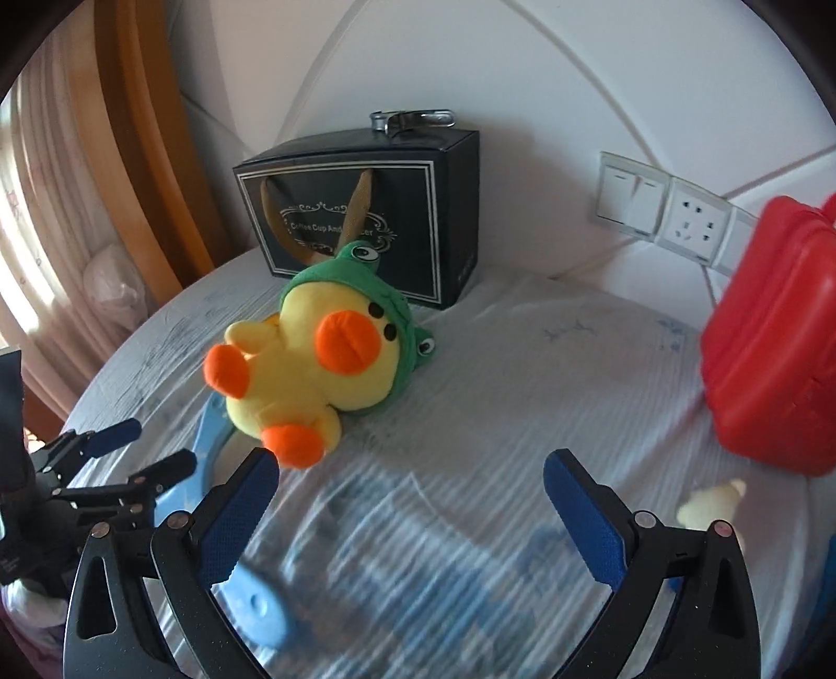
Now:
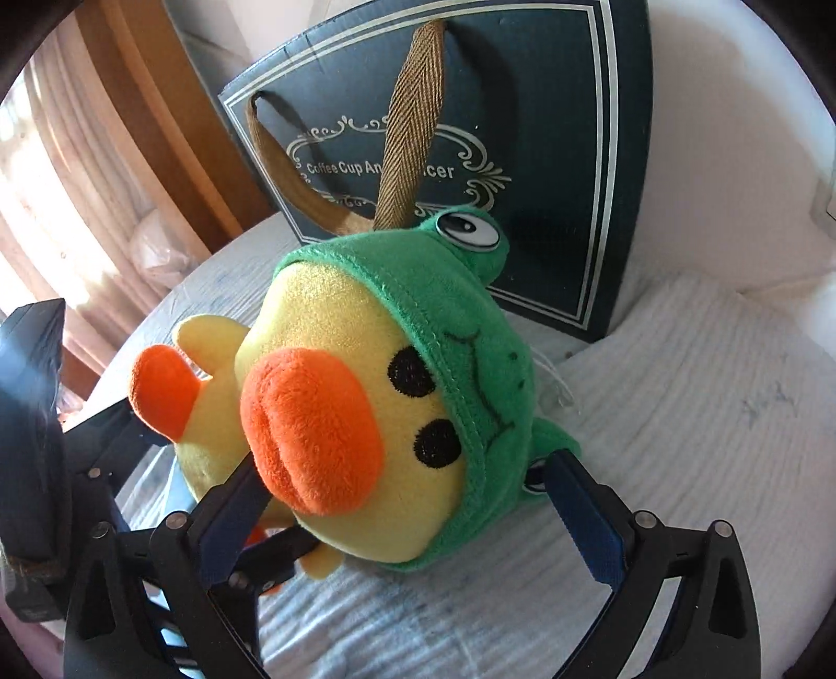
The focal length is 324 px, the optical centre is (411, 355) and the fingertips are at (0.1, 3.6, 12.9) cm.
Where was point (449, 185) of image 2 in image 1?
[370, 238]
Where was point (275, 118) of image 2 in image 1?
[277, 194]
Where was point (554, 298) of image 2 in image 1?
[420, 289]
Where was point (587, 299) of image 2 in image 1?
[437, 288]
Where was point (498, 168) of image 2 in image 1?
[391, 231]
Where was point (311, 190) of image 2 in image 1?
[292, 239]
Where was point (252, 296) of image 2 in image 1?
[242, 306]
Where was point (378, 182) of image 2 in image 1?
[337, 236]
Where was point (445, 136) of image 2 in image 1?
[370, 217]
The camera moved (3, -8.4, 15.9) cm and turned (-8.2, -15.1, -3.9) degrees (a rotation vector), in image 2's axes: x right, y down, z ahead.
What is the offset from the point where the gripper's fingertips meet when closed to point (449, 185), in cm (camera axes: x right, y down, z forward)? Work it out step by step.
In image 1: (370, 238)
Lens distortion: too large to triangulate
Estimated depth ≈ 13.2 cm
Right of the camera ≈ 1.8 cm
Down from the camera ≈ -7.8 cm
From the fingertips = (right, down, depth) − fingertips = (1.8, -7.8, 13.2) − (0.1, 3.6, 12.9) = (1.7, -11.4, 0.3) cm
Between the fingers? no
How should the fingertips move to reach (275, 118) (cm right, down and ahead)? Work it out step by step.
In image 1: (277, 194)
Lens distortion: large, but it mostly cancels out here
Without the rotation = (277, 194) rotated by (8.2, 15.1, 3.9) degrees = (375, 139)
Disparity in x = 375 − 275 = 100 px
Pixels from centre = 375 − 411 = -36 px
Depth = (focal length × move right − pixels from centre × move ahead) / disparity = (324 × 3 − (-36) × 15.9) / 100 = (972 − (-572.4)) / 100 = 1544.4 / 100 = 15.4 cm
Right of the camera ≈ -8.8 cm
Down from the camera ≈ -15.5 cm
From the fingertips = (right, down, depth) − fingertips = (-8.8, -15.5, 15.4) − (0.1, 3.6, 12.9) = (-8.9, -19.1, 2.5) cm
Between the fingers? no
